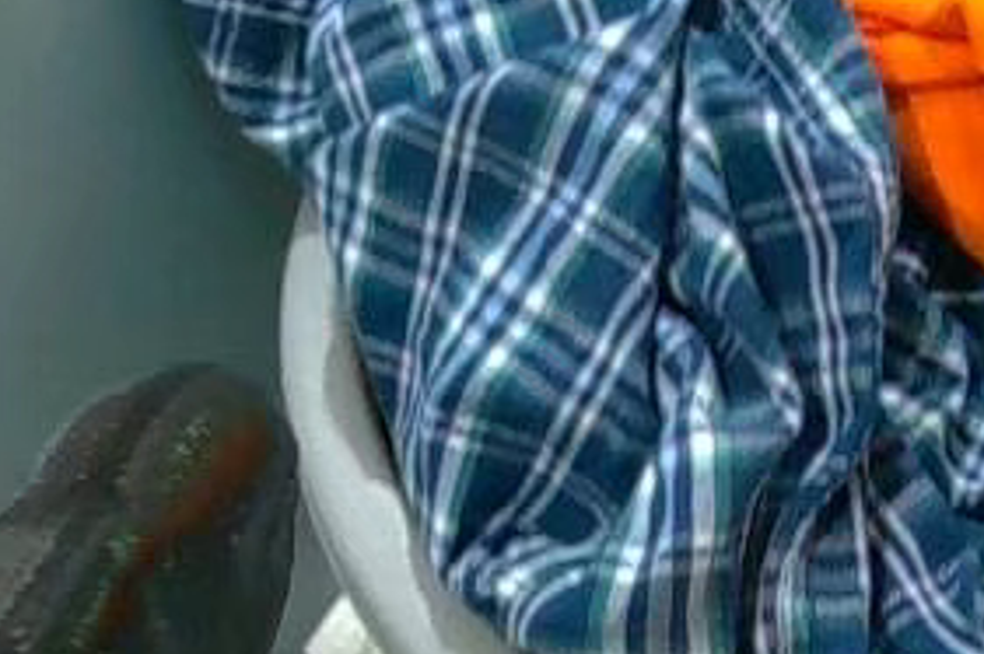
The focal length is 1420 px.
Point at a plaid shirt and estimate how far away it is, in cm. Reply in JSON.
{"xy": [849, 526], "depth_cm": 20.7}
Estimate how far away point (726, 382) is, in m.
0.206
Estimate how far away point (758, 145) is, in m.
0.208
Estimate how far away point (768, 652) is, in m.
0.194
